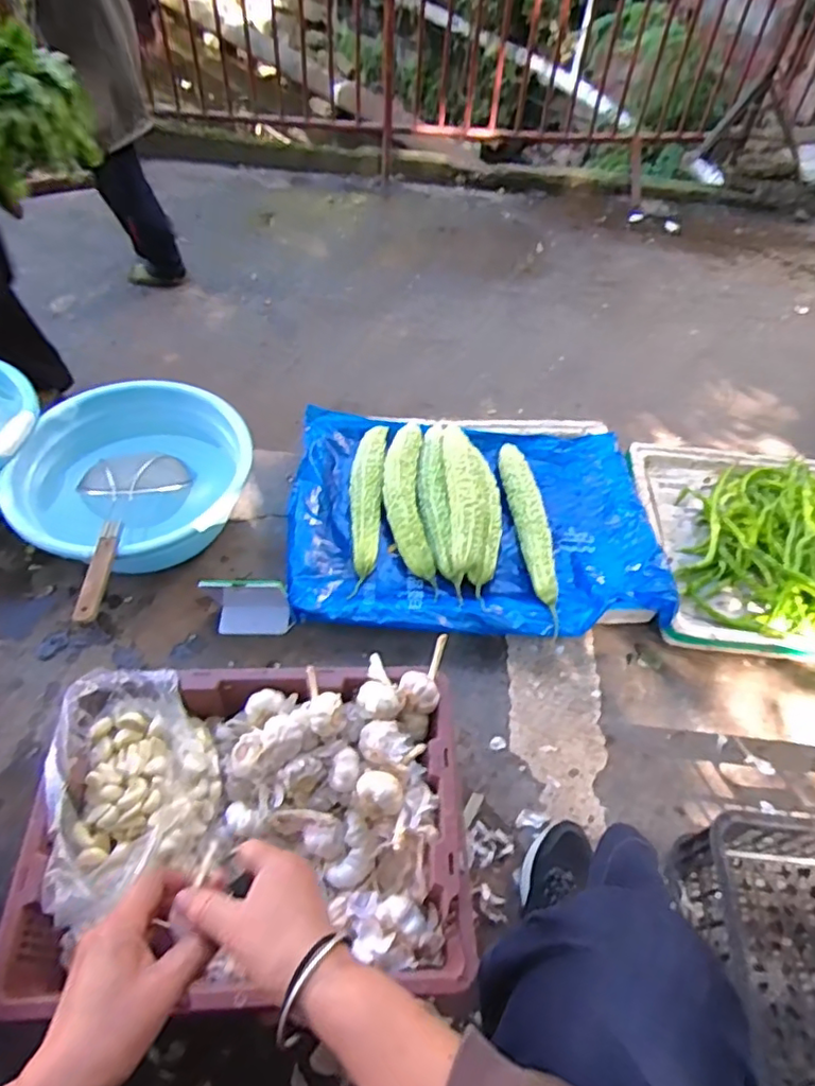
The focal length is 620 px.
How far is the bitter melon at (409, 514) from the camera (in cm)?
110.8
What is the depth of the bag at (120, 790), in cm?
71.9
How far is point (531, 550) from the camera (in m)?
1.060
